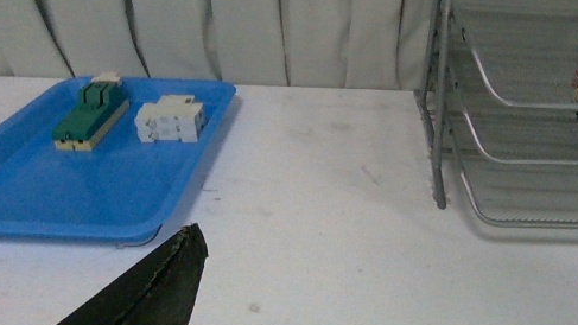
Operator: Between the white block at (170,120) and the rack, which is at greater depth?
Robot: the white block
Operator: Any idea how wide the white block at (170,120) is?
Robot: around 85 mm
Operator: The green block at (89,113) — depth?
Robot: around 606 mm
